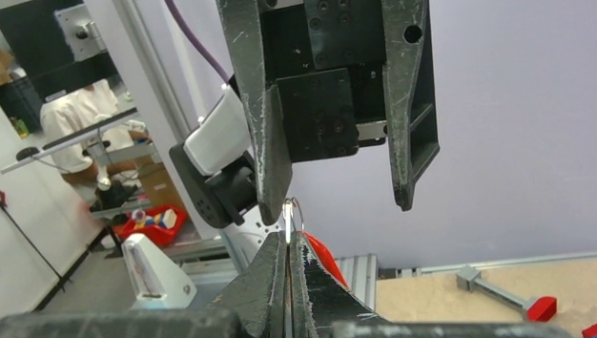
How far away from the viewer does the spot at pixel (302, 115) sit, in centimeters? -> 23.1
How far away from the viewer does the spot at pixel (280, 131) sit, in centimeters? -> 20.4
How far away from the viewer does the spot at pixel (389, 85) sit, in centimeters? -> 18.0
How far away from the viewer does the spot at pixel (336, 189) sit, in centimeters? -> 85.4
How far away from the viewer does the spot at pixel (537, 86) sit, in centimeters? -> 68.2
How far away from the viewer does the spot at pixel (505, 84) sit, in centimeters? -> 69.0
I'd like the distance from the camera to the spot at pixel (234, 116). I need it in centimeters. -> 43.8
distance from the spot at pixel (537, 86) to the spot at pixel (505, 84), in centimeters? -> 4.8
